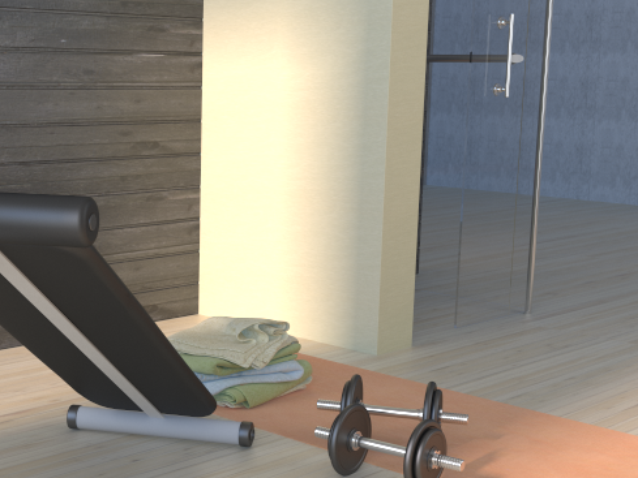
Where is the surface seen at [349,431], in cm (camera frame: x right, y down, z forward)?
(7, 46, 274)

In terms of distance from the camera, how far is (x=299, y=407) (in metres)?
3.31

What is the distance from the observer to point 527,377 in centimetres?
377

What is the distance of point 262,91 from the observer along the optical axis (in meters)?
4.21

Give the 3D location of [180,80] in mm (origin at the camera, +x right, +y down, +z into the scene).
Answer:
(-518, -595, 4327)

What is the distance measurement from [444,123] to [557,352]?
1.26 metres

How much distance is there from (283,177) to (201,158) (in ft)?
1.41

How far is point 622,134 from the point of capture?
356 inches

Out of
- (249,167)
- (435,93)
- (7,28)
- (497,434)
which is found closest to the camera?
(497,434)

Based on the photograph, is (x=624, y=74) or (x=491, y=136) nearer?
(x=491, y=136)

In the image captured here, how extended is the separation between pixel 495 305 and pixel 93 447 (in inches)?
83.1

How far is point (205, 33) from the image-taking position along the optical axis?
4376mm

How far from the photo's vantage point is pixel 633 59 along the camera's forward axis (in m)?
8.93

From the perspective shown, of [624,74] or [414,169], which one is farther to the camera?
[624,74]

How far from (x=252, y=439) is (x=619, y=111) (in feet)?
22.1

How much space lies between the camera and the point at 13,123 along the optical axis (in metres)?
3.78

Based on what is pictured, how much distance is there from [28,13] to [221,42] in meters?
0.81

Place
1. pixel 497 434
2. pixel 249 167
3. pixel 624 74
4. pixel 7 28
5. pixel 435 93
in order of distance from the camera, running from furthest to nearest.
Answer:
1. pixel 624 74
2. pixel 435 93
3. pixel 249 167
4. pixel 7 28
5. pixel 497 434

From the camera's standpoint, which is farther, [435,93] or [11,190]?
[435,93]

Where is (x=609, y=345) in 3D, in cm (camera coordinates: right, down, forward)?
(103, 38, 426)

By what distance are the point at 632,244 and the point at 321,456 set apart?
440 cm

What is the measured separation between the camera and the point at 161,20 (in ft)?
13.8

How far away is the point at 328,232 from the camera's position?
13.4 feet
